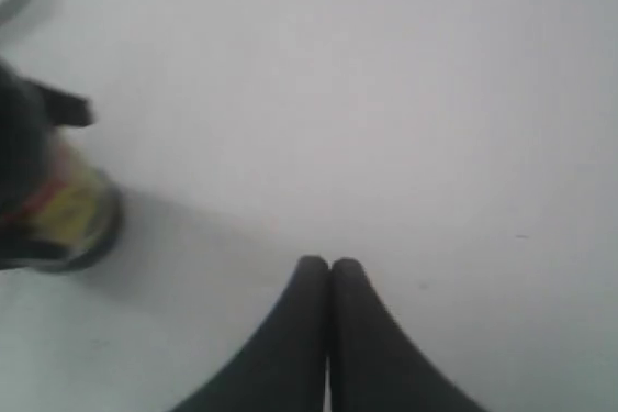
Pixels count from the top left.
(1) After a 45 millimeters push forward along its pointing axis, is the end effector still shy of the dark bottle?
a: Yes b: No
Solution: a
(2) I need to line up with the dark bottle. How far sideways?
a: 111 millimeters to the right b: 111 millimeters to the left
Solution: b
